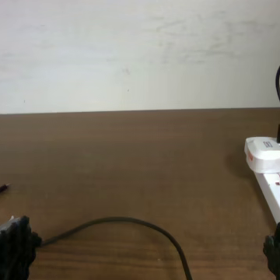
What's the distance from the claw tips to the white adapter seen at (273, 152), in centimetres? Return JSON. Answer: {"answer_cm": 29.5}
